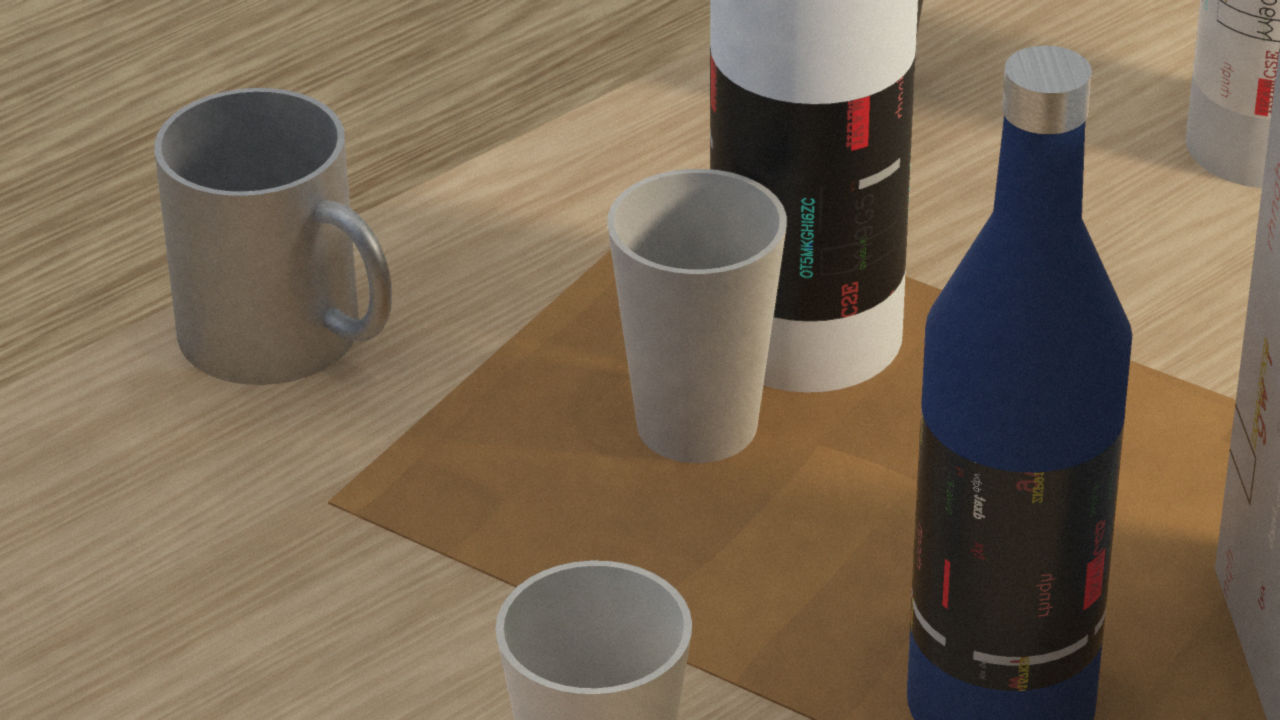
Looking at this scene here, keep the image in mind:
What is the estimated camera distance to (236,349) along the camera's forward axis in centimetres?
152.8

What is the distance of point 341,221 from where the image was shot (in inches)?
58.54

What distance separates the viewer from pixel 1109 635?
1.401 meters

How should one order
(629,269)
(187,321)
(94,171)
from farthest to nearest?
(94,171), (187,321), (629,269)

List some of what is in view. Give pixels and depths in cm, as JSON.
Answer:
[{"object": "cup", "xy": [699, 313], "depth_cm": 142.9}, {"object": "mug", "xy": [267, 245], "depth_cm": 149.2}]

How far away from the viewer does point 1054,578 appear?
1285 mm

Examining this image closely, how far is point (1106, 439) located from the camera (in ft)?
4.125

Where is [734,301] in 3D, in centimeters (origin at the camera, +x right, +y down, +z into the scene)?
(3.9, -2.4, 142.8)

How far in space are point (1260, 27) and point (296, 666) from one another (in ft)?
1.811

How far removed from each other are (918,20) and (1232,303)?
22.3 centimetres

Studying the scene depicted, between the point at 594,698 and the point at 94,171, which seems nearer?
the point at 594,698

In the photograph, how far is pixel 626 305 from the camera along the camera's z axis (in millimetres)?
1449

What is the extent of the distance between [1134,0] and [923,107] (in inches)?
5.99

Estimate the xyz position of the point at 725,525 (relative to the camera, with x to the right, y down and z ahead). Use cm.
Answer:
(3.6, 7.1, 145.8)

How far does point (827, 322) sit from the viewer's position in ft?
4.937

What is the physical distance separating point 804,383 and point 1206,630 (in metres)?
0.225

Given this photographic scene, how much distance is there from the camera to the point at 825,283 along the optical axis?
149.1 cm

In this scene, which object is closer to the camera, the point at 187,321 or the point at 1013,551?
the point at 1013,551
